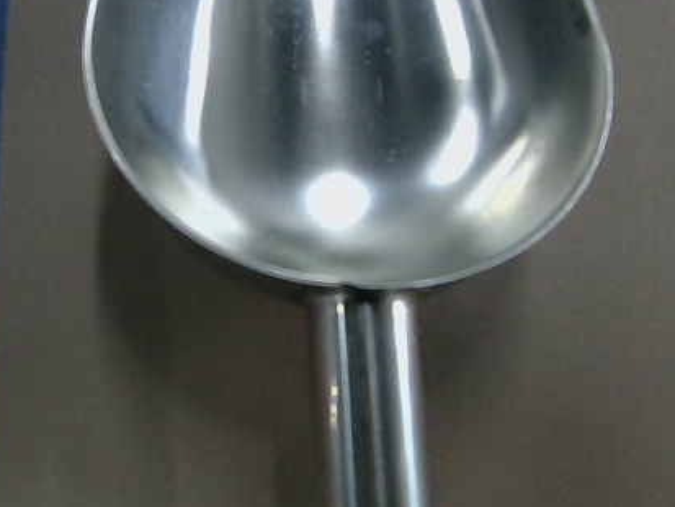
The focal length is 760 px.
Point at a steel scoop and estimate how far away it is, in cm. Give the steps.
Position in the image: (347, 61)
Endpoints: (136, 188), (582, 188)
Apparent size = 582 - 136 = 446 px
Physical size ≈ 9.1 cm
Depth = focal length × physical size / apparent size = 760 × 9.1 / 446 = 15.5 cm
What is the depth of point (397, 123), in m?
0.164
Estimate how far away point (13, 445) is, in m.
0.169
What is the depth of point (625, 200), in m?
0.177
